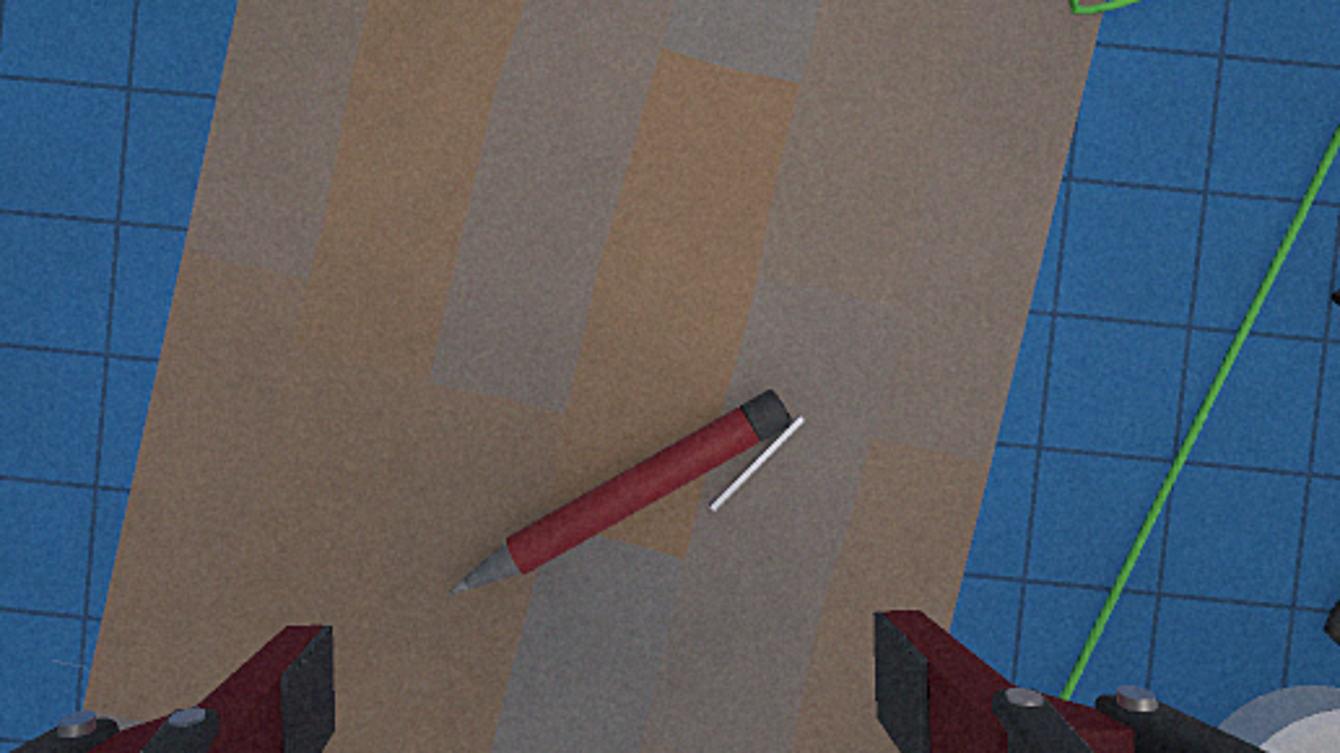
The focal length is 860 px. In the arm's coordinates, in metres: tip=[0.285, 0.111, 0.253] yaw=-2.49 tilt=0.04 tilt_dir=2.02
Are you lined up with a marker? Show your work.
Marker: at (632, 489)
Spot straight below the gripper: (602, 475)
Gap right in the picture ~ 0.010 m
Gap up in the picture ~ -0.001 m
Picture right, in the arm's axes = (cos(yaw), sin(yaw)) = (cos(-2.49), sin(-2.49)) = (-0.795, -0.606)
Picture up, in the arm's axes = (-sin(yaw), cos(yaw)) = (0.606, -0.795)
Move = gap right * picture right + gap up * picture up = 0.010 * (-0.795, -0.606) + (-0.001) * (0.606, -0.795) = (-0.009, -0.005) m
New position = tip + move = (0.285, 0.111) + (-0.009, -0.005) = (0.276, 0.106) m
Distance to move = sqrt((-0.009)**2 + (-0.005)**2) = 0.010 m
Lined up (within 0.02 m)? 0.010 < 0.02, so yes
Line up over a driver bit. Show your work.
Driver bit: at (754, 463)
Spot straight below the gripper: (602, 475)
Gap right in the picture ~ 0.055 m
Gap up in the picture ~ 0.005 m
Picture right, in the arm's axes = (cos(yaw), sin(yaw)) = (cos(-2.49), sin(-2.49)) = (-0.795, -0.606)
Picture up, in the arm's axes = (-sin(yaw), cos(yaw)) = (0.606, -0.795)
Move = gap right * picture right + gap up * picture up = 0.055 * (-0.795, -0.606) + 0.005 * (0.606, -0.795) = (-0.041, -0.037) m
New position = tip + move = (0.285, 0.111) + (-0.041, -0.037) = (0.244, 0.074) m
Distance to move = sqrt((-0.041)**2 + (-0.037)**2) = 0.055 m
Lined up before moving (within 0.02 m)? 0.055 >= 0.02, so no
